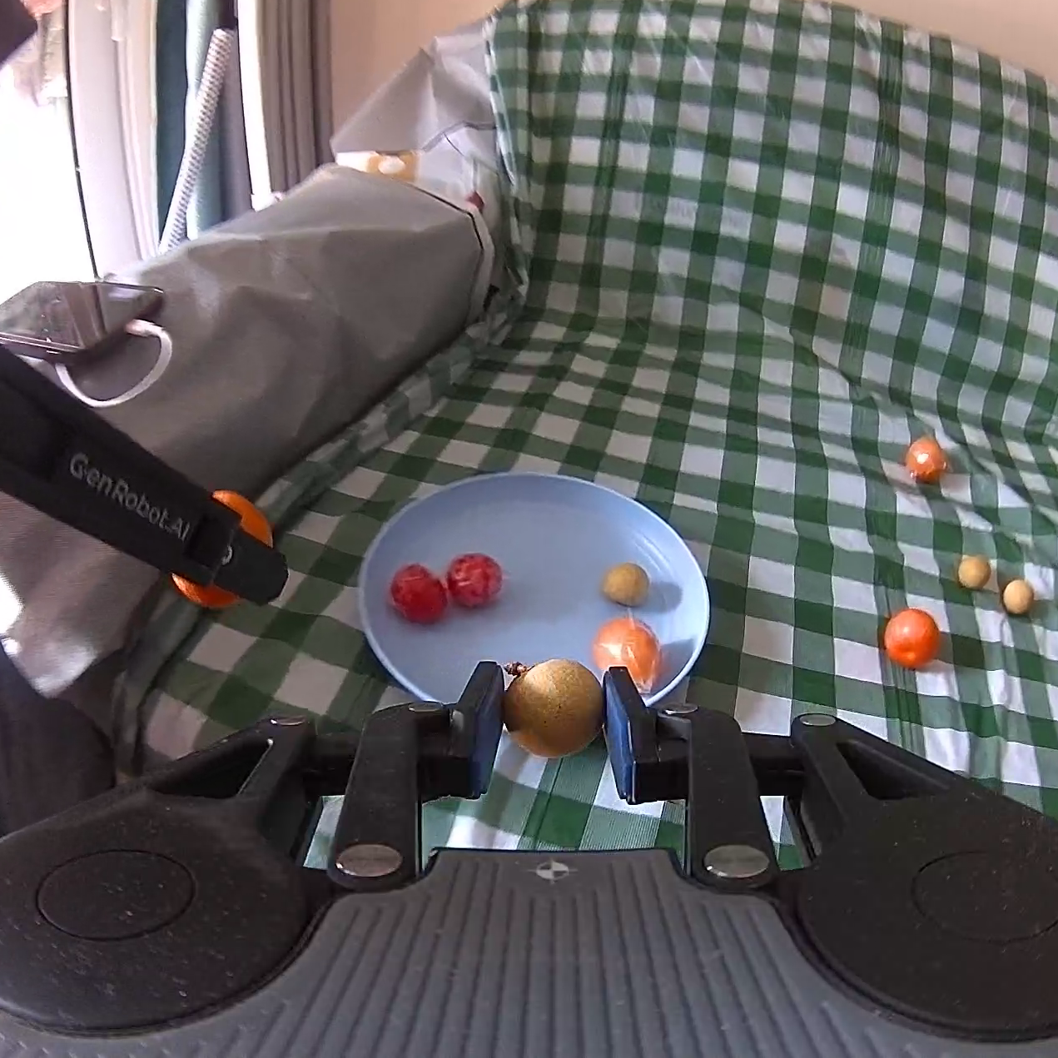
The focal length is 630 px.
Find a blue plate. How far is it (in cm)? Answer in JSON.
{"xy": [553, 533], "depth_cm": 39.9}
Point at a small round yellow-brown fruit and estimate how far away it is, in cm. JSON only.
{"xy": [553, 702], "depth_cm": 12.6}
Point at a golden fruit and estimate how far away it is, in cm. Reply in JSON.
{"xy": [975, 571], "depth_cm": 38.4}
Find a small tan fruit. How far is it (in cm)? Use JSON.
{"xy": [1016, 598], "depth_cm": 36.8}
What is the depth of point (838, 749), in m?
0.081
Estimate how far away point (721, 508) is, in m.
0.451
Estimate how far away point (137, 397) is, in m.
0.276
